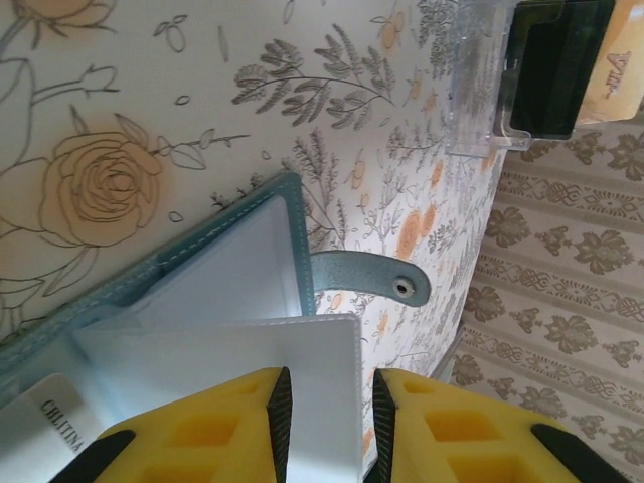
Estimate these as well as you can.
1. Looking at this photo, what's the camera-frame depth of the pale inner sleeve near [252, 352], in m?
That's 0.090 m.
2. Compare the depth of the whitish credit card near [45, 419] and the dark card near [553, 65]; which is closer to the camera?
The whitish credit card is nearer.
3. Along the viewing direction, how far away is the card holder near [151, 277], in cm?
Roughly 10.0 cm from the viewpoint.
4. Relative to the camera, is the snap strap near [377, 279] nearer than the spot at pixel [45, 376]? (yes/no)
no
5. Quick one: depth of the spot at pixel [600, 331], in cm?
I'd say 59.1 cm.
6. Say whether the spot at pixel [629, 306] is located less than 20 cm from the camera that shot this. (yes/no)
no
